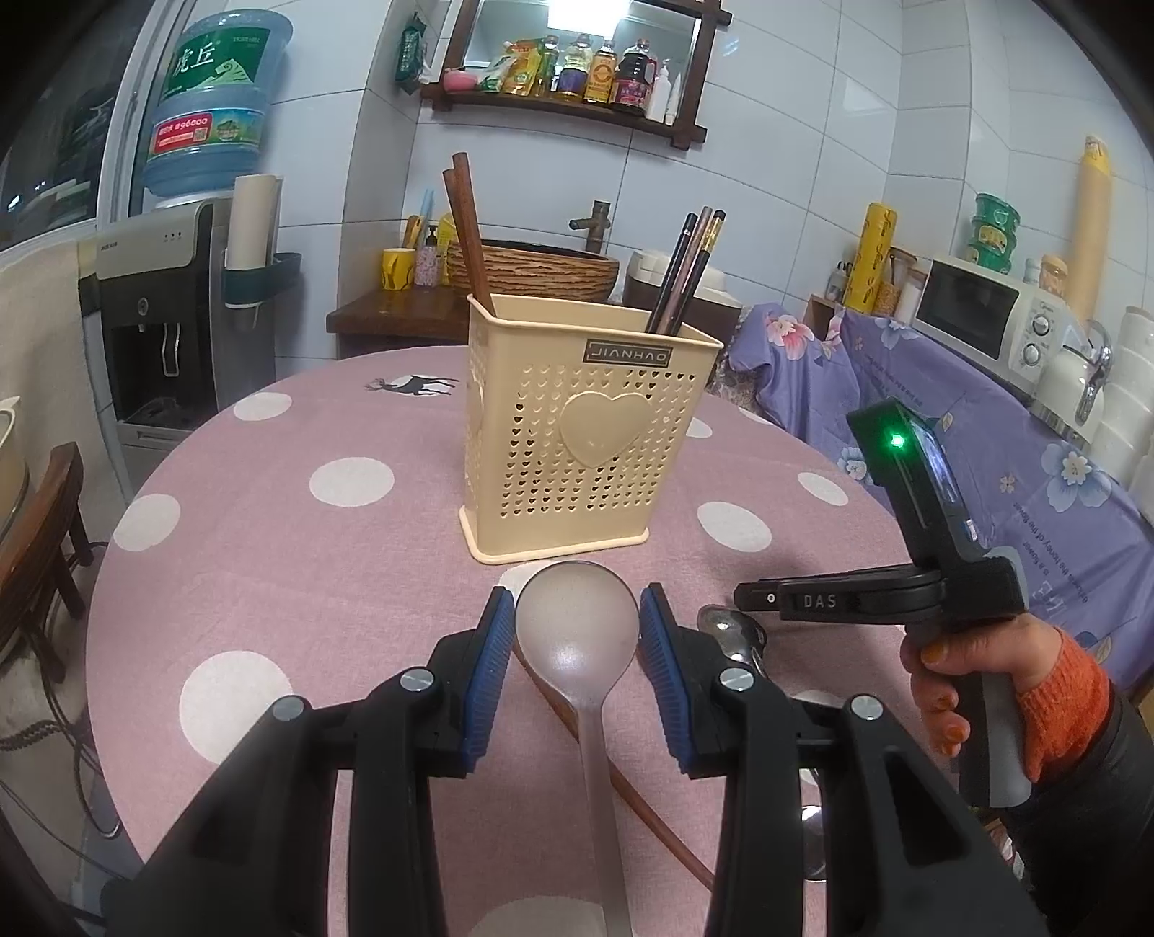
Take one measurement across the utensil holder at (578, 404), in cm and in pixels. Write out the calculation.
Physical span ~ 16.7 cm
Edges: (585, 550), (596, 304)
Span in pixels = sqrt((596 - 585)**2 + (550 - 304)**2) = 246 px
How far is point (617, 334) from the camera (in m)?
0.212
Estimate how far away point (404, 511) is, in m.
0.302
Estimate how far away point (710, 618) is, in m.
0.263
